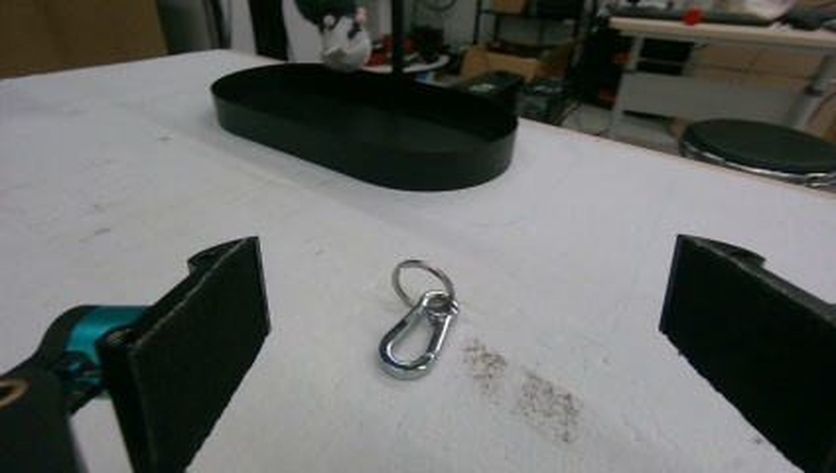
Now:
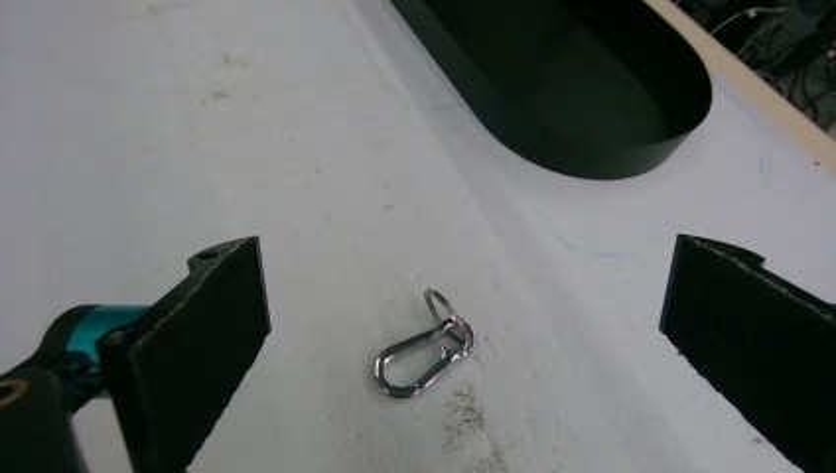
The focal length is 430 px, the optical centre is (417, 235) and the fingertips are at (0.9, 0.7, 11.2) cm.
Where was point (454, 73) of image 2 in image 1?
[325, 157]
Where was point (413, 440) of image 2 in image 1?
[453, 402]
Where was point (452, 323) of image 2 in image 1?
[428, 297]
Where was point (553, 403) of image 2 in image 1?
[547, 321]
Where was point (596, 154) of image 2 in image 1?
[465, 160]
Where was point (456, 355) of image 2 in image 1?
[447, 317]
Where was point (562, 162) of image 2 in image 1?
[444, 179]
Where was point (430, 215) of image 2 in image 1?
[360, 245]
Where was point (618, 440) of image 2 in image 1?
[612, 323]
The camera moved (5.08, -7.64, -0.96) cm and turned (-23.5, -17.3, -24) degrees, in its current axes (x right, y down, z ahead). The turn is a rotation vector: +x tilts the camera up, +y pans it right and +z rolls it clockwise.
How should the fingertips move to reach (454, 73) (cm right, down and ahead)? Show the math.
In image 1: (325, 157)
Lens distortion: small
With the camera's turn undone = (325, 157) rotated by (23.5, 17.3, 24) degrees = (539, -57)
Shift in y = -57 - 73 = -130 px
Pixels from centre = -57 - 235 = -292 px
Depth = (focal length * move down - pixels from centre * move ahead) / shift = (430 * (-7.64) - (-292) * (-0.96)) / (-130) = (-3285.2 - 280.32) / (-130) = -3565.52 / (-130) = 27.4 cm
Right of the camera = (x - centre x) * depth / focal length = (454 - 417) * 27.4 / 430 = 2.4 cm
Down from the camera = (y - centre y) * depth / focal length = (73 - 235) * 27.4 / 430 = -10.3 cm
Offset = (right, down, depth) - fingertips = (2.4, -10.3, 27.4) - (0.9, 0.7, 11.2) = (1.5, -11.0, 16.2) cm
Between the fingers? no
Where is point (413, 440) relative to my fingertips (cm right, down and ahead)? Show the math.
In image 1: (453, 402)
Lens distortion: small
With the camera's turn undone = (453, 402) rotated by (23.5, 17.3, 24) degrees = (546, 252)
Shift in y = 252 - 440 = -188 px
Pixels from centre = 252 - 235 = 17 px
Depth = (focal length * move down - pixels from centre * move ahead) / shift = (430 * (-7.64) - 17 * (-0.96)) / (-188) = (-3285.2 - (-16.32)) / (-188) = -3268.88 / (-188) = 17.4 cm
Right of the camera = (x - centre x) * depth / focal length = (413 - 417) * 17.4 / 430 = -0.2 cm
Down from the camera = (y - centre y) * depth / focal length = (440 - 235) * 17.4 / 430 = 8.3 cm
Offset = (right, down, depth) - fingertips = (-0.2, 8.3, 17.4) - (0.9, 0.7, 11.2) = (-1.1, 7.6, 6.2) cm
Between the fingers? no
